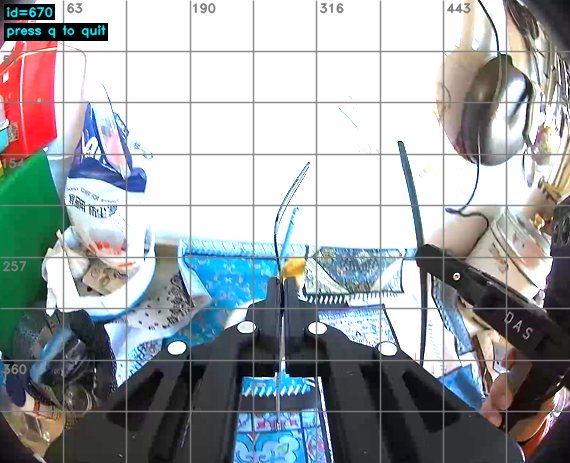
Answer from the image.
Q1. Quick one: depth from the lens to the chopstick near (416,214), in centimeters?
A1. 15.8 centimetres

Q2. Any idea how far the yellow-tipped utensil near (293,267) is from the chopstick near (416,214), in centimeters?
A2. 15.9 centimetres

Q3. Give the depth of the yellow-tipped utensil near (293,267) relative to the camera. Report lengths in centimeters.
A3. 27.3 centimetres

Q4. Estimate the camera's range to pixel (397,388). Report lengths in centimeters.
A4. 4.8 centimetres

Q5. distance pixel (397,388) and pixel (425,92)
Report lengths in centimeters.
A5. 36.9 centimetres

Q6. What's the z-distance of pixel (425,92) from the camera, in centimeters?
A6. 24.2 centimetres

